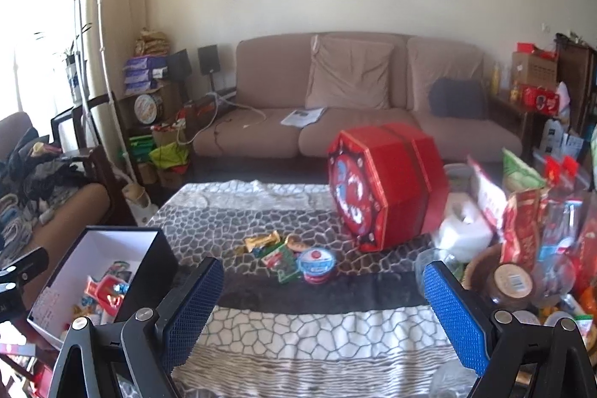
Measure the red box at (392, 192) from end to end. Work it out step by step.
Actual size ≈ 25.2 cm
Edges: (369, 125), (408, 240)
Size in the image = sqrt((408 - 369)^2 + (240 - 125)^2) = 121 px
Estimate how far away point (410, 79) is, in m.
1.58
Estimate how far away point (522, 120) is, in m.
1.15
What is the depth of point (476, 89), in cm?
140.5
